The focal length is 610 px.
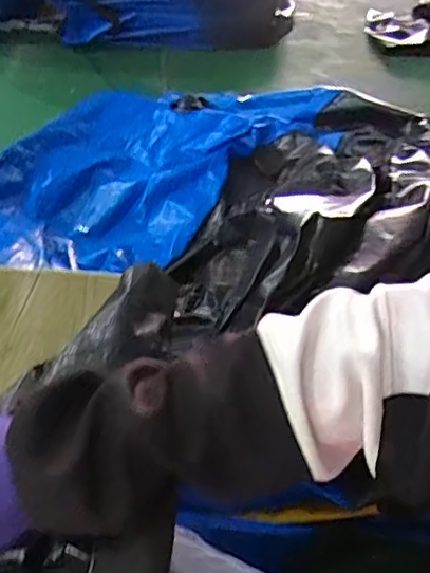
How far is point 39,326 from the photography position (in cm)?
53.0

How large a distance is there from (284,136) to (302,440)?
2.808 feet

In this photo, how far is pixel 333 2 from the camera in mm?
2382

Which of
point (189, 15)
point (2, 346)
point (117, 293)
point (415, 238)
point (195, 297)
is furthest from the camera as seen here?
point (189, 15)

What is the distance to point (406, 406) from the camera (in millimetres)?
327

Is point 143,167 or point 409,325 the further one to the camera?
point 143,167

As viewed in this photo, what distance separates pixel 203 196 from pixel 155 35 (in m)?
1.12

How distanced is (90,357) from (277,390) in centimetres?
14.5

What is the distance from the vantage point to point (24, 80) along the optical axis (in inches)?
69.38

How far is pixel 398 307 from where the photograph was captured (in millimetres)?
328

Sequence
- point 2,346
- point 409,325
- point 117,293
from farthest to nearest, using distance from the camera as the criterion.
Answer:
point 2,346 → point 117,293 → point 409,325

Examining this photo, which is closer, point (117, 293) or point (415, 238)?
point (117, 293)

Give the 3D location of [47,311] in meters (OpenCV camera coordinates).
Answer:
(-0.150, 0.022, 0.541)

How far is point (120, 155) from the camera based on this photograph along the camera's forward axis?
114.2 cm

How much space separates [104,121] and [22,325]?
725 mm

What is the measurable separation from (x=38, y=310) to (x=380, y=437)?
33.1 centimetres

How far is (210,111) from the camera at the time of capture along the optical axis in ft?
3.96

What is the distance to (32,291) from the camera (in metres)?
0.56

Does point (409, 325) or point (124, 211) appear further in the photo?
point (124, 211)

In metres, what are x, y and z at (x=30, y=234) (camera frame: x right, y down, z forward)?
(-0.293, -0.083, 0.959)

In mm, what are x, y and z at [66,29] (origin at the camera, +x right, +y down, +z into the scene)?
(-469, -807, 1931)

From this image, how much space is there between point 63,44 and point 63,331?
5.603 feet

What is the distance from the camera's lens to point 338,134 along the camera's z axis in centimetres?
109.5
